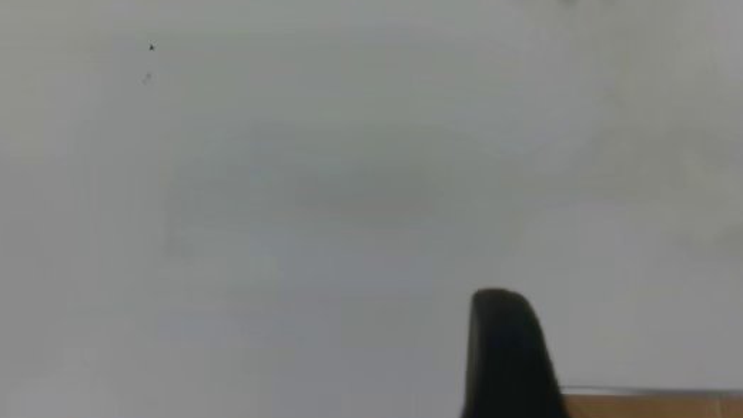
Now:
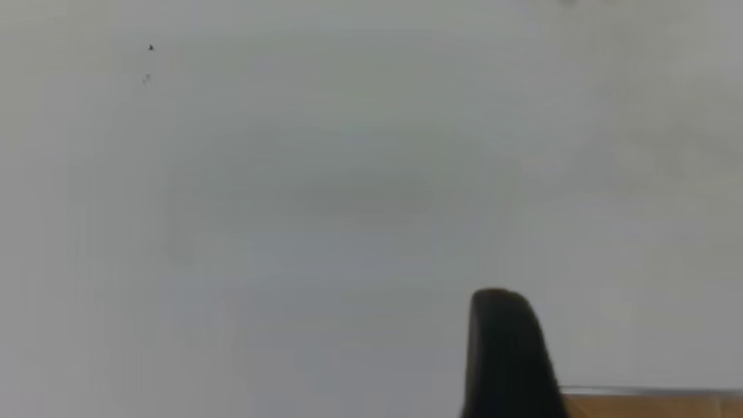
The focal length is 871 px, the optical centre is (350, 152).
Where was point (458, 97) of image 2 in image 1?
[458, 97]
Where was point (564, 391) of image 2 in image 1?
[564, 391]
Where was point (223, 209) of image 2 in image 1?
[222, 208]
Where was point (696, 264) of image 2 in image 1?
[697, 265]
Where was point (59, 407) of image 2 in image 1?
[58, 407]
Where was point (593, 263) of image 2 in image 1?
[594, 263]
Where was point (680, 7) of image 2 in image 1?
[681, 7]
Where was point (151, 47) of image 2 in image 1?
[151, 47]
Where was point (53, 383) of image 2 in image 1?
[52, 382]
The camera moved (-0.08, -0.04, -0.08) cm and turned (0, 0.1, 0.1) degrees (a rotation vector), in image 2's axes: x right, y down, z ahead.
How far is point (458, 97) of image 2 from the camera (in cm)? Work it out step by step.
Same point in image 1: (458, 97)
Lens distortion: small
Without the rotation = (458, 97) rotated by (0, -0.1, -0.1) degrees = (456, 97)
Shift in x = 456 - 458 = -2 px, too small to triangulate
Estimated depth ≈ 53.2 cm
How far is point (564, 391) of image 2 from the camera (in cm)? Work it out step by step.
Same point in image 1: (564, 391)
Lens distortion: small
Without the rotation = (564, 391) rotated by (0, -0.1, -0.1) degrees = (563, 391)
Shift in x = 563 - 564 = -1 px, too small to triangulate
Estimated depth ≈ 45.1 cm
